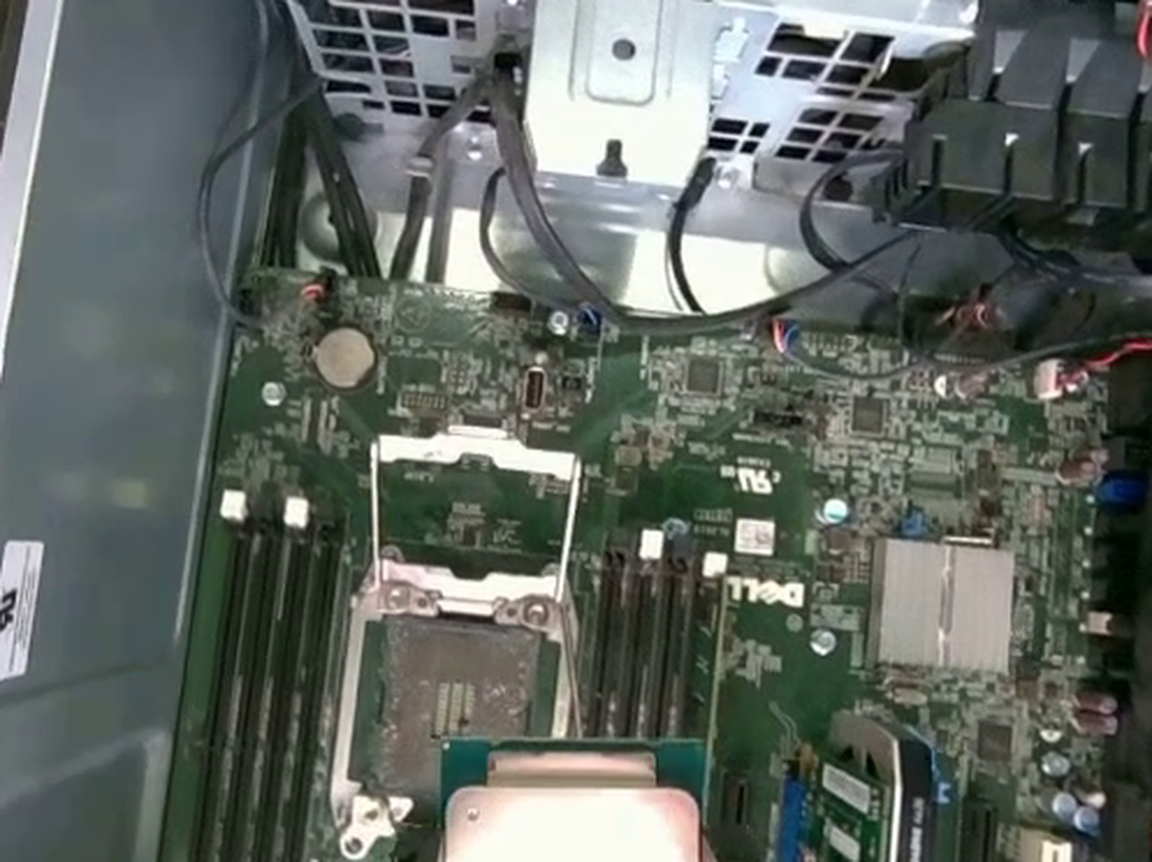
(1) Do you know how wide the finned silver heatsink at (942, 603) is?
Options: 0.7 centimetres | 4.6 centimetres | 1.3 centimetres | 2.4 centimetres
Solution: 4.6 centimetres
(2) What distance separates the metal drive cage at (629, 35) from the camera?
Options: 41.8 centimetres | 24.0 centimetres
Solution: 24.0 centimetres
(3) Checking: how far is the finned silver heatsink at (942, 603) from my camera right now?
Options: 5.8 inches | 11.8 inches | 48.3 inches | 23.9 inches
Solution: 11.8 inches
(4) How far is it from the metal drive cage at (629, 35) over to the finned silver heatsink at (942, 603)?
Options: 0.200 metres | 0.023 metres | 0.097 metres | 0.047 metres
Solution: 0.200 metres
